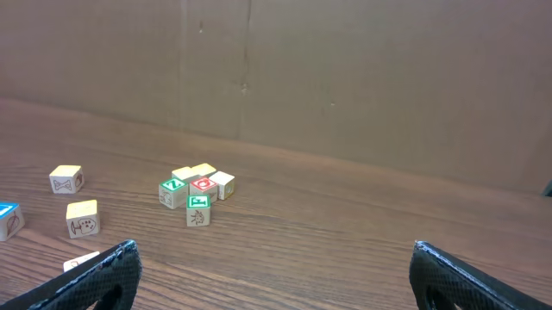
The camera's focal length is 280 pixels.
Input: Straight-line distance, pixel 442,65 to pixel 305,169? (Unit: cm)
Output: 33.9 centimeters or so.
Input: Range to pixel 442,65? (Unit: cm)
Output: About 54.8 centimeters from the camera.
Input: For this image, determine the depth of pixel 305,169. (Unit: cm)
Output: Pixel 305,169 sits about 58.0 centimeters away.
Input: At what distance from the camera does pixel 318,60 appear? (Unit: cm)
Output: Approximately 58.0 centimeters.
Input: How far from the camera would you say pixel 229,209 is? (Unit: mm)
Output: 423 millimeters or so.
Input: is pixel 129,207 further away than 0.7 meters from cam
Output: No.
